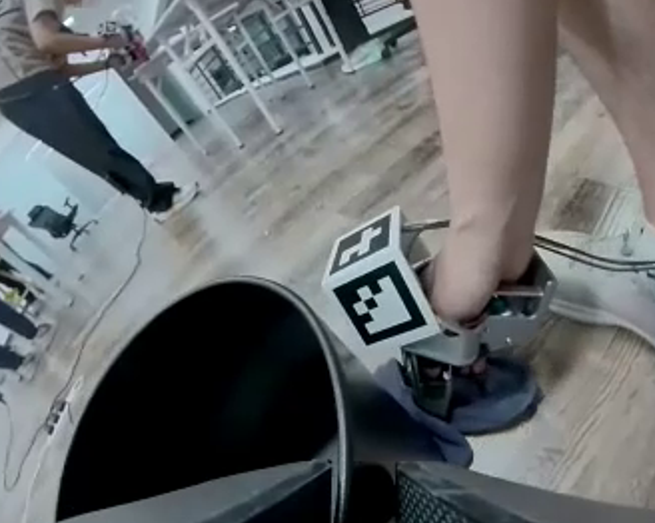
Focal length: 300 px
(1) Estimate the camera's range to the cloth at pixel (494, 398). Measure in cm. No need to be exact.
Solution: 25
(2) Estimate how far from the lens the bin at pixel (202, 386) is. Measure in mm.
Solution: 215
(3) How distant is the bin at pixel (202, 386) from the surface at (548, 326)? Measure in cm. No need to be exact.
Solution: 36
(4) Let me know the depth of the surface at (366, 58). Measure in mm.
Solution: 1874
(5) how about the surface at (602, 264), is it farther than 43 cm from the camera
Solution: No
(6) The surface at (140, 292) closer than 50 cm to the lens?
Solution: No
